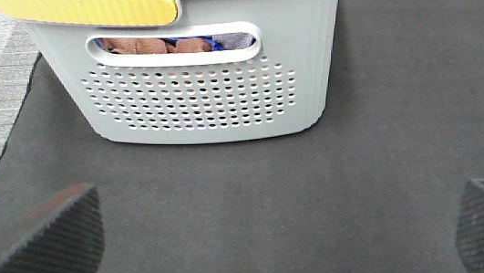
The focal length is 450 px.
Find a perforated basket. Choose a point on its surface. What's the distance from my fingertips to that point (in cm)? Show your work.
Where the fingertips would meet: at (279, 214), depth ≈ 12.1 cm
Perforated basket: at (264, 89), depth ≈ 36.7 cm
Ahead = object depth − fingertip depth = 36.7 − 12.1 = 24.6 cm
Right of the fingertips ≈ -1.2 cm
Down from the fingertips ≈ -3.7 cm
Straight-line distance = √(ahead² + right² + down²) = √(24.6² + (-1.2)² + (-3.7)²) = 24.9 cm
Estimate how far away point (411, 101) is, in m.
0.460
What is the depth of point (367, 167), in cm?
41.2
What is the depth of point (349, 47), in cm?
51.3
